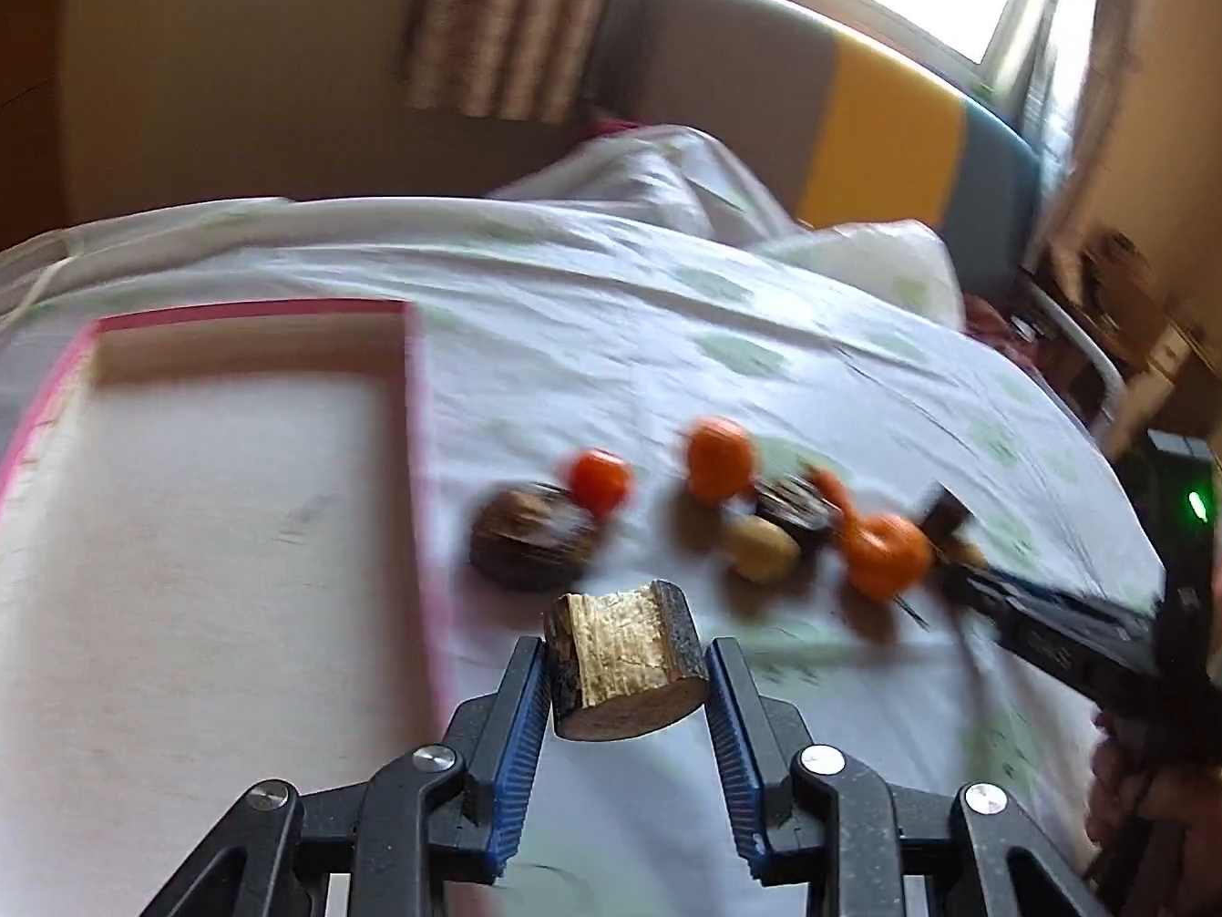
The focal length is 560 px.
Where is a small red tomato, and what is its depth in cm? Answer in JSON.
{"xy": [600, 481], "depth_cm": 21.6}
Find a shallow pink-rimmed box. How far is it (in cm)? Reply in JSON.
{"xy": [189, 609], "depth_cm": 14.6}
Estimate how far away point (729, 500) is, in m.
0.243
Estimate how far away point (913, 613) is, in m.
0.241
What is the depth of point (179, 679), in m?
0.130
